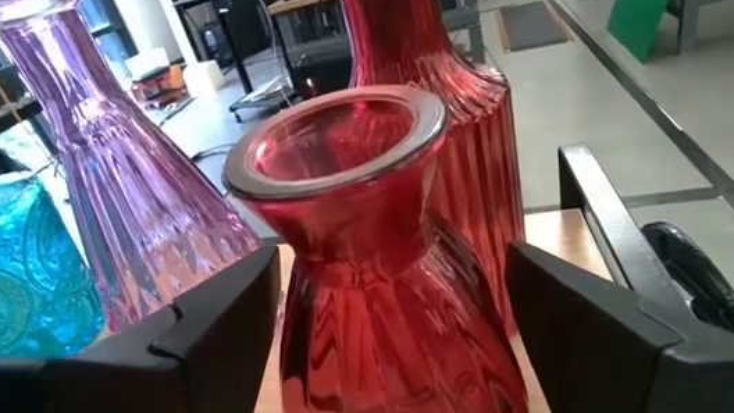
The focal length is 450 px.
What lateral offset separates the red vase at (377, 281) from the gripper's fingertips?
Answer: Left by 0.6 centimetres.
